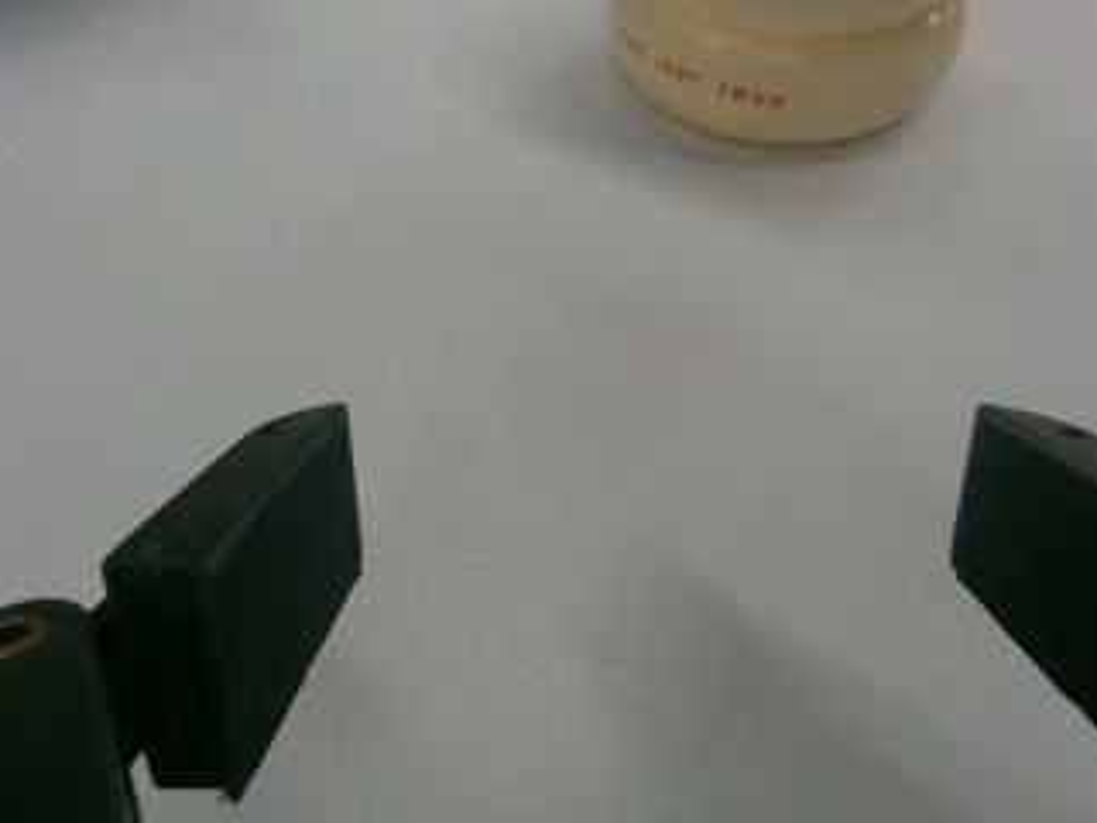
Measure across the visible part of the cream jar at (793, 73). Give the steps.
Physical size: about 8.7 cm
Opposite edges: (625, 73), (944, 73)
Size in pixels = 944 - 625 = 319 px
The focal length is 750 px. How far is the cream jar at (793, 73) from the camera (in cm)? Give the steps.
Distance = focal length * physical size / size in pixels = 750 * 8.7 / 319 = 20.5 cm
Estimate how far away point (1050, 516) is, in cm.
8.1
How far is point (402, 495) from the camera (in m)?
0.155
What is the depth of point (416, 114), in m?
0.228
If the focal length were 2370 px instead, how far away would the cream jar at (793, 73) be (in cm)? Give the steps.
Distance = focal length * physical size / size in pixels = 2370 * 8.7 / 319 = 64.6 cm
